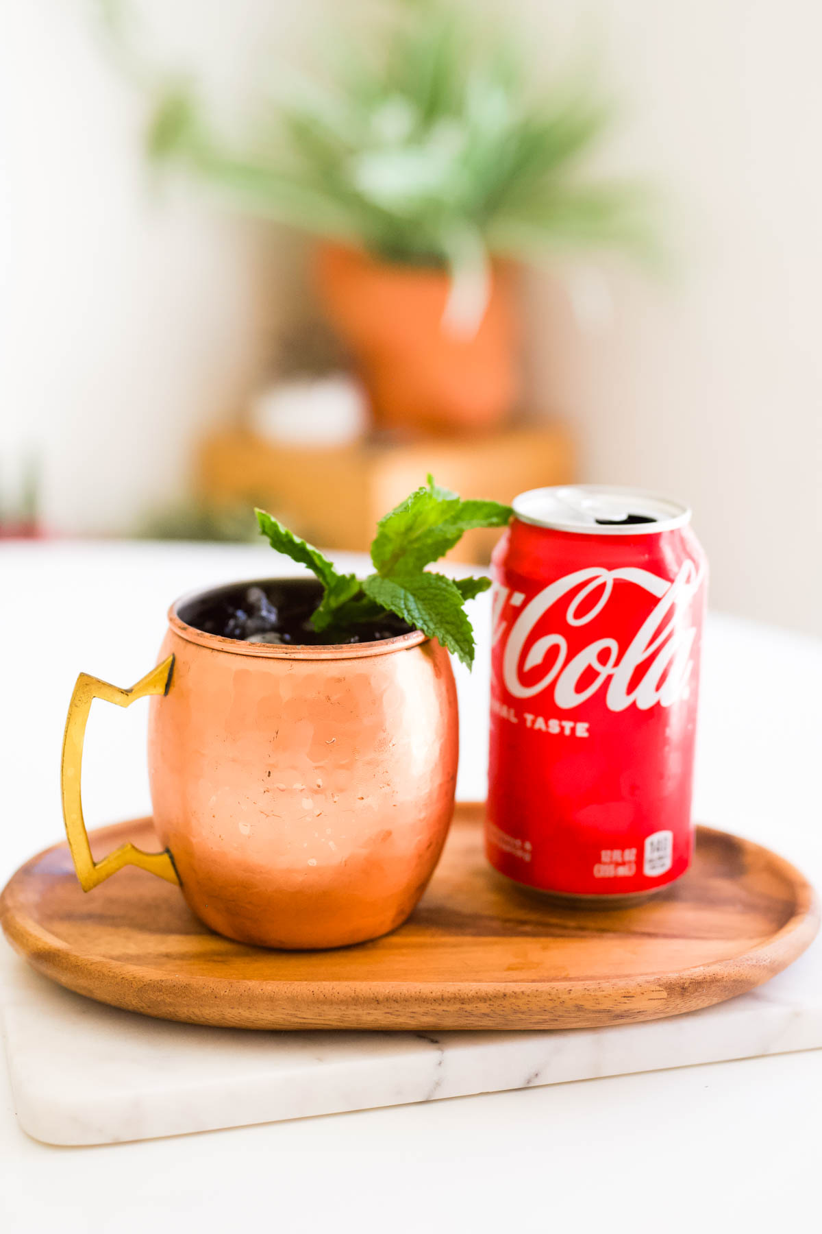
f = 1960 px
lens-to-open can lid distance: 617 millimeters
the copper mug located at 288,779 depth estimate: 558 millimeters
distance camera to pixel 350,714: 560 millimeters
